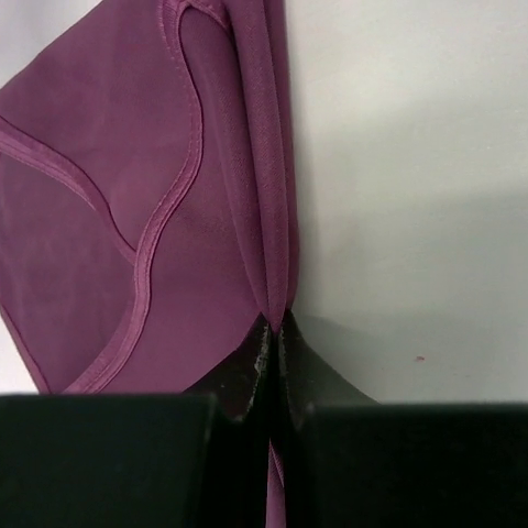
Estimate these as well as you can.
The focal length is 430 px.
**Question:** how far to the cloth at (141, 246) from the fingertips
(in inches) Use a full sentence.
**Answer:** The cloth at (141, 246) lies roughly 3.2 in from the fingertips.

